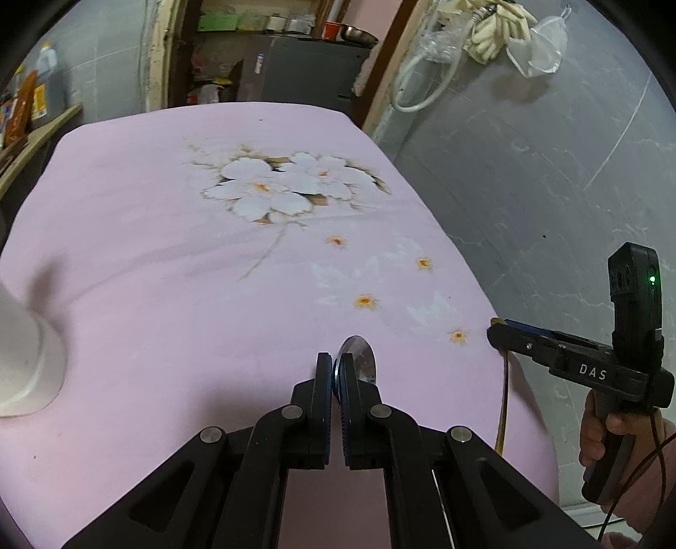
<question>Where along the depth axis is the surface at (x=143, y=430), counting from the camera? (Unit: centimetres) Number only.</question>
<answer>8.9</answer>
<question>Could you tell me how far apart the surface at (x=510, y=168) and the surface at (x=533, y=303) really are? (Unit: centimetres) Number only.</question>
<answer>35.0</answer>
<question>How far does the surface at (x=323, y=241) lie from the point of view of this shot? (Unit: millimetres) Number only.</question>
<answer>183</answer>
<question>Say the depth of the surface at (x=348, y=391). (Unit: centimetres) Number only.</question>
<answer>9.0</answer>
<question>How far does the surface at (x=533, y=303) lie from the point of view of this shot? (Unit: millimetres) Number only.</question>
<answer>514</answer>
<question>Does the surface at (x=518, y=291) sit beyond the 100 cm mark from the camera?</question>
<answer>No.</answer>
